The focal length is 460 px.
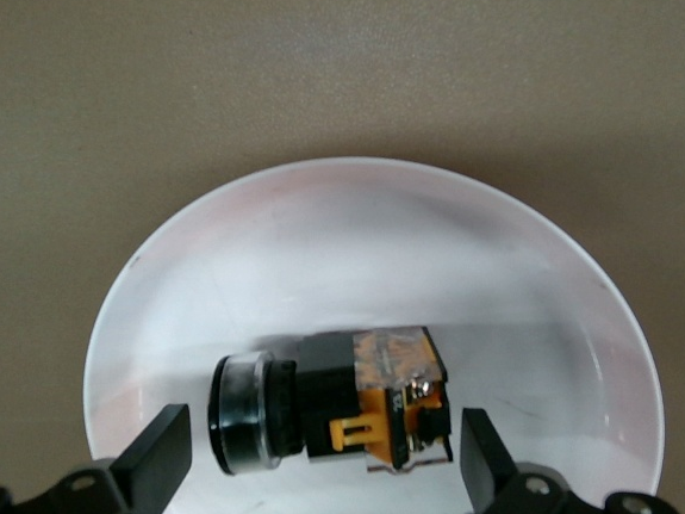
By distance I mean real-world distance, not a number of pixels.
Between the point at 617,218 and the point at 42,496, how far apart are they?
0.552 ft

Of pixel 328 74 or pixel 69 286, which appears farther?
pixel 69 286

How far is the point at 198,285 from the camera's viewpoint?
15.7cm

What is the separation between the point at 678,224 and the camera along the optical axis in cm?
13.4

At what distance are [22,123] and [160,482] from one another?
0.406 feet

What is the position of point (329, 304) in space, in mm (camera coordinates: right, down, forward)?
(-4, 16, 155)

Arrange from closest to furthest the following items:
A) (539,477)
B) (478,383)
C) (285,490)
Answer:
(539,477)
(478,383)
(285,490)

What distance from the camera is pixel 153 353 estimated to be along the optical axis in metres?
0.16

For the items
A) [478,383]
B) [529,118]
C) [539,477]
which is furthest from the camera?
[478,383]

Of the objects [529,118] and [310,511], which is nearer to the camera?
[529,118]

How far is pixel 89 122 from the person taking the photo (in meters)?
0.15

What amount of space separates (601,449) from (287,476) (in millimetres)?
111

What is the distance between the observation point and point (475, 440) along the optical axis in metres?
0.13

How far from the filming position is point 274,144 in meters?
0.15

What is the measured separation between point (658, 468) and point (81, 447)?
0.676 ft

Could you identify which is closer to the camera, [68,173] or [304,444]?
[304,444]

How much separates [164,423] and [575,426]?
13.1 centimetres

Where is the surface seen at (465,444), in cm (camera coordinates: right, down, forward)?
(3.8, 5.7, 14.0)

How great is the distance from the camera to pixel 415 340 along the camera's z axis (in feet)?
0.47

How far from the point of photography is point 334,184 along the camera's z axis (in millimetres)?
137

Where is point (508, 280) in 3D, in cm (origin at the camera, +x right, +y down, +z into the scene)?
(5.2, 0.7, 14.3)

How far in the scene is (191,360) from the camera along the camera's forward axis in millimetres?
166

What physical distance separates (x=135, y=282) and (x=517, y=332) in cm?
12.3
